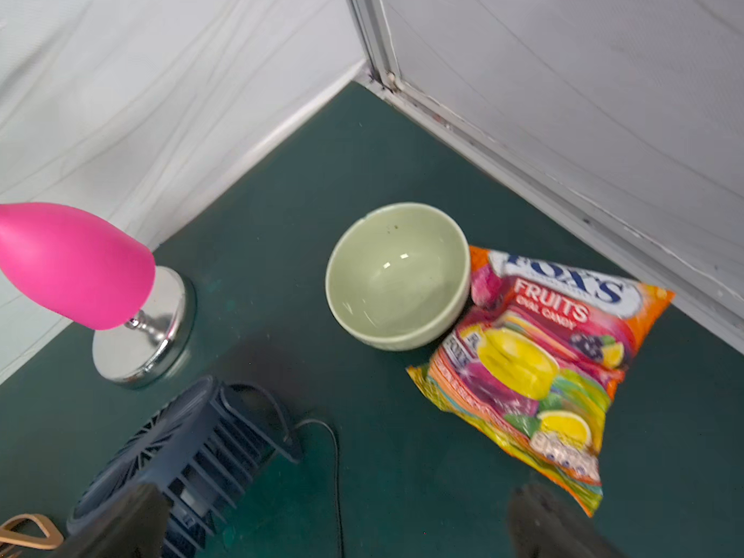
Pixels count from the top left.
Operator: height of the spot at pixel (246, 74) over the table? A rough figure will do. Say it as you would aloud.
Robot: Nine centimetres.
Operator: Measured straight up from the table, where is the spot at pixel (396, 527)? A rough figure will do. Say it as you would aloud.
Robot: Zero centimetres.
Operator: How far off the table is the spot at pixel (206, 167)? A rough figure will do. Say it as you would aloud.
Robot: Three centimetres.
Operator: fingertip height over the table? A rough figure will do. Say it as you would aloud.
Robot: Twenty-one centimetres.
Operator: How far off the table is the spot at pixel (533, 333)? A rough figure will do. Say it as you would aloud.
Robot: Six centimetres.
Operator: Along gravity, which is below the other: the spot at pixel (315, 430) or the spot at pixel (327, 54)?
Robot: The spot at pixel (315, 430).
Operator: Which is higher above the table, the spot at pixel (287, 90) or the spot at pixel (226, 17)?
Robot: The spot at pixel (226, 17).
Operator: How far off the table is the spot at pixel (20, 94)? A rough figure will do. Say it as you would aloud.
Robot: Twenty-one centimetres.
